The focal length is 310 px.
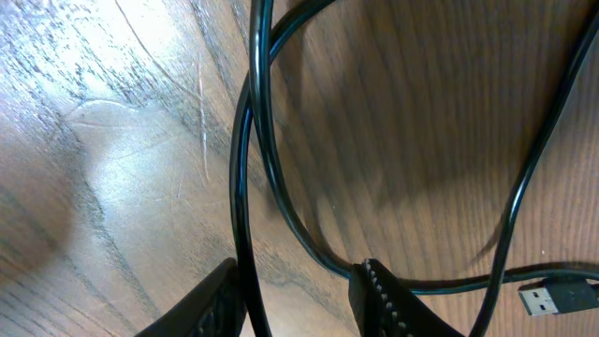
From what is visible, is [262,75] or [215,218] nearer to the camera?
[262,75]

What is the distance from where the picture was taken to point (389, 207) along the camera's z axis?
119 millimetres

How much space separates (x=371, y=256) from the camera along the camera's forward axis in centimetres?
13.1

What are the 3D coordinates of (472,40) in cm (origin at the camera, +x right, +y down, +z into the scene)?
(5.2, -3.9, 9.1)

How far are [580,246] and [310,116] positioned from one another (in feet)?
0.504

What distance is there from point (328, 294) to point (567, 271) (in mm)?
125

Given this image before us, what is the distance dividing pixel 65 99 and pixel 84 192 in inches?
1.22

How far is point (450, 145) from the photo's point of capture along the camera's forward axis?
10.9 centimetres

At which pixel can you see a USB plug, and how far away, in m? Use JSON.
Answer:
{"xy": [553, 299], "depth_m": 0.159}

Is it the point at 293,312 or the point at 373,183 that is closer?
the point at 373,183

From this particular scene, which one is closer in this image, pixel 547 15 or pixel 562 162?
pixel 547 15

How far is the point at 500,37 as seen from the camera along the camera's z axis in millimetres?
92

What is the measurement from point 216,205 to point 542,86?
0.392 ft

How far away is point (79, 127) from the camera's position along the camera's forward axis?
0.291 feet

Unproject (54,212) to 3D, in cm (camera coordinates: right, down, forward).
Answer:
(-8.3, 1.5, 10.1)

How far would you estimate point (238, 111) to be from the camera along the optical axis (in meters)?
0.090

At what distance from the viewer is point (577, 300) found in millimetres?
161

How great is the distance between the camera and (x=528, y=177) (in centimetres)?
12.0
